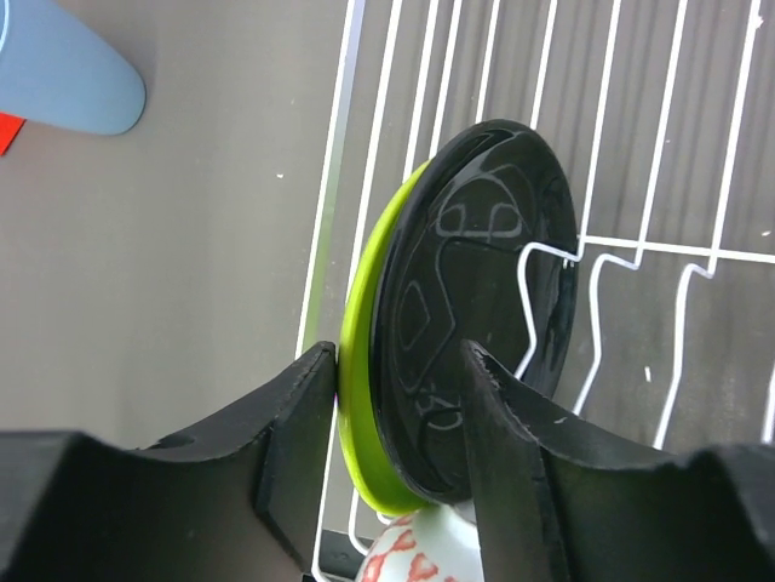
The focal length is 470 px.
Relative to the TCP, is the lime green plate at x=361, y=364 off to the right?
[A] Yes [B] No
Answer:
B
